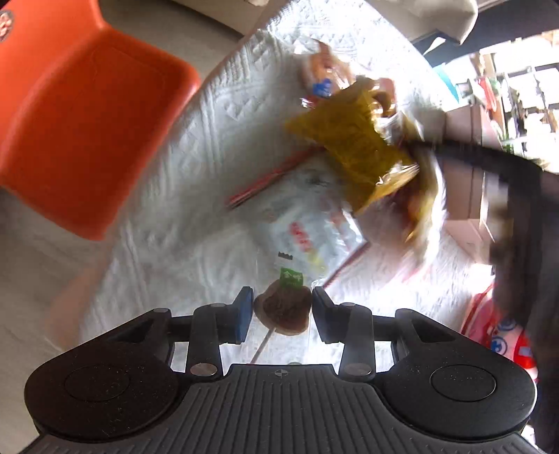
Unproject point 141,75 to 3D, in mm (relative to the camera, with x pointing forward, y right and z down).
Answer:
(327, -227, -254)

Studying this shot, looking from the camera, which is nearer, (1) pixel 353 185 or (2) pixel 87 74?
(1) pixel 353 185

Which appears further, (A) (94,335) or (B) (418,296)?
(B) (418,296)

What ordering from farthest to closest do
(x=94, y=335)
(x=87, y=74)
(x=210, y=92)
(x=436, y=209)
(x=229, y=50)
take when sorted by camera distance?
1. (x=229, y=50)
2. (x=87, y=74)
3. (x=436, y=209)
4. (x=210, y=92)
5. (x=94, y=335)

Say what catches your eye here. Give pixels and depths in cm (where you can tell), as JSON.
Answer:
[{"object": "white-and-red snack bag", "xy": [307, 227], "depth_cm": 19.0}, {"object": "white quilted table", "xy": [167, 195], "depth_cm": 16.5}, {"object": "orange plastic chair", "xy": [80, 122], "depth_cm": 28.9}, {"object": "red-pink packet", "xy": [495, 335]}, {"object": "bread packet", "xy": [322, 71], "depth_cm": 19.2}, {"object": "yellow packet", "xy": [353, 147], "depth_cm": 18.3}]

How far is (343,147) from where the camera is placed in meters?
0.183

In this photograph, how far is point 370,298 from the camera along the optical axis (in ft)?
0.823

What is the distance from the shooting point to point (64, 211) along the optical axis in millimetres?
287

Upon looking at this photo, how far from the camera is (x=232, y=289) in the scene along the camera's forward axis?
0.186 metres

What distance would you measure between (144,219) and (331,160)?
0.143 metres

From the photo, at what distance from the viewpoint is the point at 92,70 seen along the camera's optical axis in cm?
28.6

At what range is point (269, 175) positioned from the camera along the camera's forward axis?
0.190 meters

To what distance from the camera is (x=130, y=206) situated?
15.4 centimetres

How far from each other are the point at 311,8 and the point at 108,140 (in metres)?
0.333

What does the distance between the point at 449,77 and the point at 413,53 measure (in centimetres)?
136.1

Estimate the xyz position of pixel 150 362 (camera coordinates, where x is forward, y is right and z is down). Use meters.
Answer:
(0.058, -0.036, 0.036)

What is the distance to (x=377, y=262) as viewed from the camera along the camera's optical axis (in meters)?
0.254

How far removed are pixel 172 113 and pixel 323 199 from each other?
305 mm
